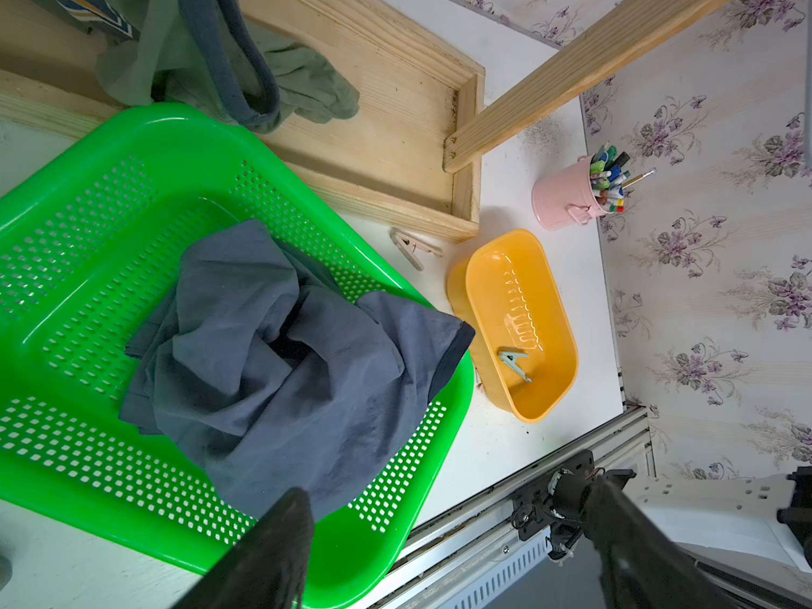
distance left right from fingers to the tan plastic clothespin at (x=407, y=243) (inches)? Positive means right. -2.4
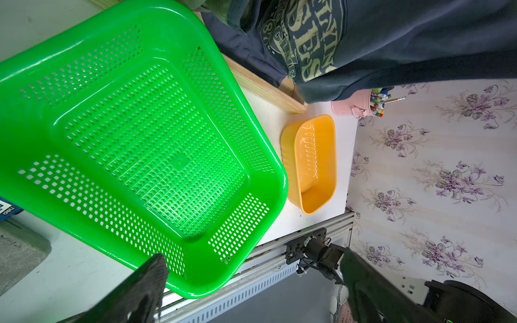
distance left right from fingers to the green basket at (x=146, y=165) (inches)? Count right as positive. -7.3
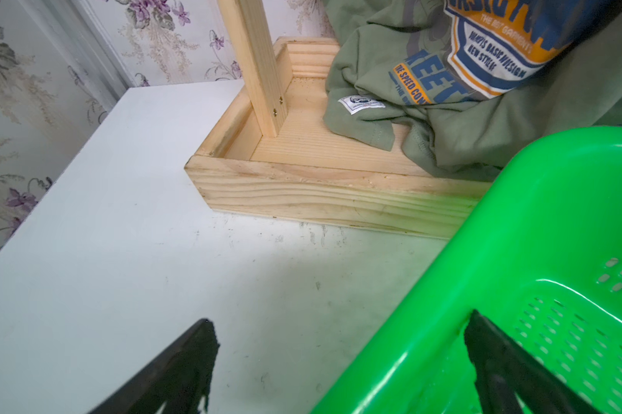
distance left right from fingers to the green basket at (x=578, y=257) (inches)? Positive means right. +5.5
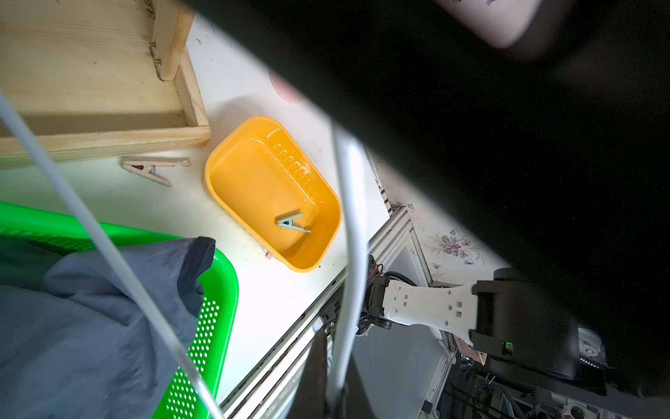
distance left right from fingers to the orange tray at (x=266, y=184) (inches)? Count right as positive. -4.7
